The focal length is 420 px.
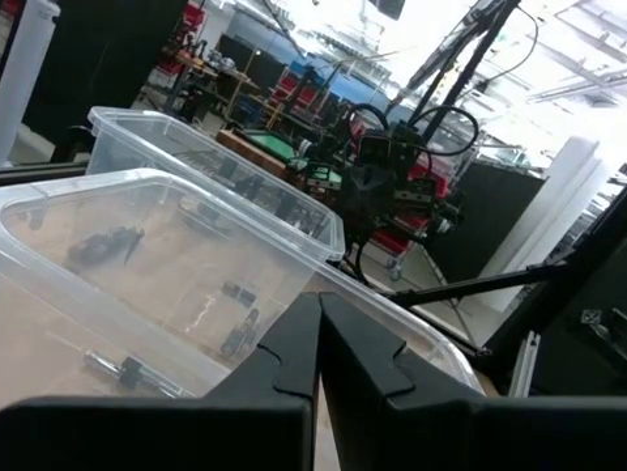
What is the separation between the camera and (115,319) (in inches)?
5.65

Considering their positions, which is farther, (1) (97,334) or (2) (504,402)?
(1) (97,334)

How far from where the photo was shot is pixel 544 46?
4194mm

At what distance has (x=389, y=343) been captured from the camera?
0.076 metres

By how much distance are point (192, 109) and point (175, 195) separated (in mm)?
4694

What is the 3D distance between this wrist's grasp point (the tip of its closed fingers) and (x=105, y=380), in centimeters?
11.7

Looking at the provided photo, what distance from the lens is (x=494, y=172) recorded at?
4.312 metres

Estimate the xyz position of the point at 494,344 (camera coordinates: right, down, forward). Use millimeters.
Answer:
(335, 203, 808)

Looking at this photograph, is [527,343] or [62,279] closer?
[62,279]

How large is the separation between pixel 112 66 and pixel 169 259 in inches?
123.14

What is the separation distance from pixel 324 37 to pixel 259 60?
760 mm

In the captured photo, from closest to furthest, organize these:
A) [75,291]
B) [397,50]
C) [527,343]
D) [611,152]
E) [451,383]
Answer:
1. [451,383]
2. [75,291]
3. [527,343]
4. [611,152]
5. [397,50]

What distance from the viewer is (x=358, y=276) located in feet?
2.591

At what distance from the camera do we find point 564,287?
29.28 inches

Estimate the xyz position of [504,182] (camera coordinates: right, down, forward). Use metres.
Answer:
(1.819, -0.506, 4.173)

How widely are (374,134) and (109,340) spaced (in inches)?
20.32

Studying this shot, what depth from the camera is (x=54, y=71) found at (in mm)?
2721

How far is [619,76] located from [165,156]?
458.8 cm

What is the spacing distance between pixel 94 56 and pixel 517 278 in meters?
3.021

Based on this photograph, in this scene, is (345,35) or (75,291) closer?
(75,291)

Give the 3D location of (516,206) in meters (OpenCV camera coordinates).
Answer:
(1.841, -0.268, 3.981)

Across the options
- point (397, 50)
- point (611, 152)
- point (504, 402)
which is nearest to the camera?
point (504, 402)

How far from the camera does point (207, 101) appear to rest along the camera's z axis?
4690 mm

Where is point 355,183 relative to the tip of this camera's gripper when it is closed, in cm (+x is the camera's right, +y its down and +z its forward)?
(5.4, -9.0, 47.0)

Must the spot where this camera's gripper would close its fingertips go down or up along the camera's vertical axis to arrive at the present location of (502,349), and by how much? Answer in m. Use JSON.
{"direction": "down", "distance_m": 0.188}

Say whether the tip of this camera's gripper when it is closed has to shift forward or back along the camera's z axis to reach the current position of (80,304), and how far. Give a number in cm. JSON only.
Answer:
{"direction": "forward", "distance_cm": 3.1}

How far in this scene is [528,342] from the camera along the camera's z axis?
2.510 feet
